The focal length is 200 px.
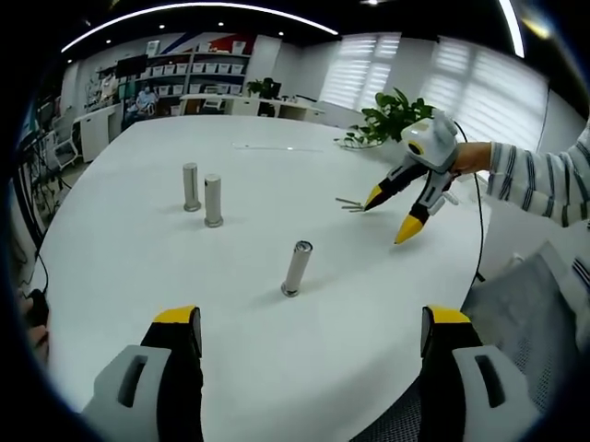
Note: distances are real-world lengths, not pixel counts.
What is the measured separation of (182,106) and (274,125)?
264.8cm

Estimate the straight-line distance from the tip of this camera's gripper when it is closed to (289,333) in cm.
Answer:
5.4

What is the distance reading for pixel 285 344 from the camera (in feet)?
0.46

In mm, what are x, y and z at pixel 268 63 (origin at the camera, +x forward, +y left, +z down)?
(3768, 1051, -4248)

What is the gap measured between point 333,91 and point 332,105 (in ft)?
1.14

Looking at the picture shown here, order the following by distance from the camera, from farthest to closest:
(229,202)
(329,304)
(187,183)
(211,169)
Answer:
(211,169) → (229,202) → (187,183) → (329,304)

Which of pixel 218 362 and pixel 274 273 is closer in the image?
pixel 218 362

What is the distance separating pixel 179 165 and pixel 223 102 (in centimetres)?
435.1

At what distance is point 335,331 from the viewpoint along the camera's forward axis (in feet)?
0.53

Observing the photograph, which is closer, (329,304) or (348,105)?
(329,304)

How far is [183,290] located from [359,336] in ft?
0.57

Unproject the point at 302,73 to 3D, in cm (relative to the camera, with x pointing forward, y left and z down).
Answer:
(399.0, 15.1, -398.7)

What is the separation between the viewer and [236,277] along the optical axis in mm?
181

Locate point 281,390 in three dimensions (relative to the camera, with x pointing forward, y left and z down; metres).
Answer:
(0.108, 0.021, 0.127)

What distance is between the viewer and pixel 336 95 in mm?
3292

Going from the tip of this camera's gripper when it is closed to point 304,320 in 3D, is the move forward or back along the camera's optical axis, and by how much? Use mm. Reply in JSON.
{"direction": "forward", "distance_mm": 49}

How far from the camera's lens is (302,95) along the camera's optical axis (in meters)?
4.12

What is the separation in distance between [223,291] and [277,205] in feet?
0.55

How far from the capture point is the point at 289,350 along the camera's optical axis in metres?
0.14

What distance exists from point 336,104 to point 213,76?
3.10 meters

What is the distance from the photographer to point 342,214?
0.33 meters

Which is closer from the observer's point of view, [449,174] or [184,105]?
[449,174]

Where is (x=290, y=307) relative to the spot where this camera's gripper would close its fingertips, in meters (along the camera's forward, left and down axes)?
(0.057, 0.020, 0.019)

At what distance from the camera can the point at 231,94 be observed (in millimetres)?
3862

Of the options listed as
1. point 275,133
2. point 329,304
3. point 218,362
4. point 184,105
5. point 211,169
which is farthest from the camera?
point 184,105

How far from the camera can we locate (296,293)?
0.19 m

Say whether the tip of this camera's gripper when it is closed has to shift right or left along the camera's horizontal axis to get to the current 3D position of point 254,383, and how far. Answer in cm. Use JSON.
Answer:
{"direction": "left", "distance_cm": 4.4}
